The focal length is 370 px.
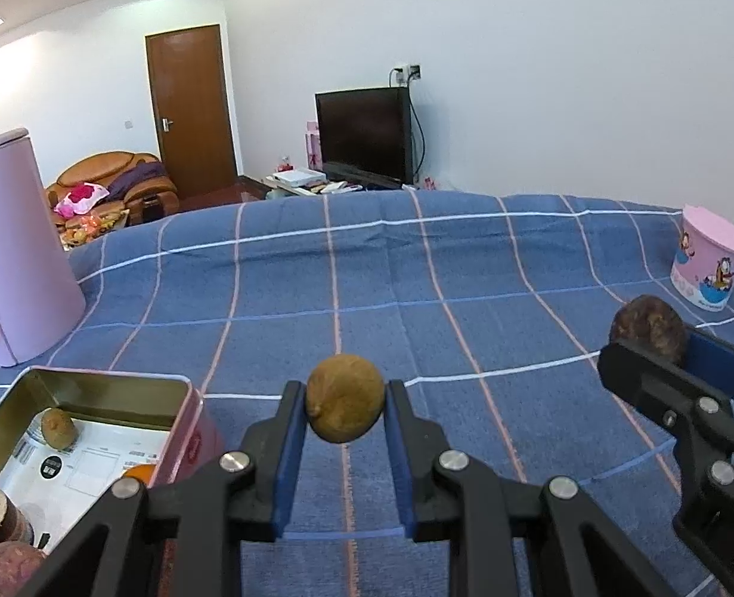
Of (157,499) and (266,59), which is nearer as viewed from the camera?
(157,499)

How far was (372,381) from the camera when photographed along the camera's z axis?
0.362ft

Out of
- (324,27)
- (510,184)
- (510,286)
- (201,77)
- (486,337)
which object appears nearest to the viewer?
(486,337)

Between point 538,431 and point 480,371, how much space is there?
59 millimetres

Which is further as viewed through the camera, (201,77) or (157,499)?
(201,77)

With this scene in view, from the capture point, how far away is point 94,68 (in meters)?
2.457

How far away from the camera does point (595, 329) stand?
0.837ft

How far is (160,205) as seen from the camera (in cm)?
268.1

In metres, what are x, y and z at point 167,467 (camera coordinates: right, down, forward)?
(-0.080, 0.069, 0.121)

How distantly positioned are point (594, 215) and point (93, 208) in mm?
3354

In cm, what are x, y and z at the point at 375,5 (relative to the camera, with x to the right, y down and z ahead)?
(7.0, -148.3, 140.9)

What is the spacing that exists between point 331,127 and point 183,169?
2.606 meters

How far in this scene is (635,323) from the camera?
104 millimetres

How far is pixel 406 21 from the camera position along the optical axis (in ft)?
4.328

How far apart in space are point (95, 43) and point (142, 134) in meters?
1.304

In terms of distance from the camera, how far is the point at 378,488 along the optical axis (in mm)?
160

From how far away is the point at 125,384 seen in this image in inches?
6.57

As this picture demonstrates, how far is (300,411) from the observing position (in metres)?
0.103

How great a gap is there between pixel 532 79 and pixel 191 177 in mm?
3790

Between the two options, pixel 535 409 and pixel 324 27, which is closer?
pixel 535 409

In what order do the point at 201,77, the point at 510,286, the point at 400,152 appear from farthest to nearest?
the point at 201,77
the point at 400,152
the point at 510,286

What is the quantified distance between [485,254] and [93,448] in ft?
1.161

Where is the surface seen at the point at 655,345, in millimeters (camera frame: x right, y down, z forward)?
(104, 16, 100)
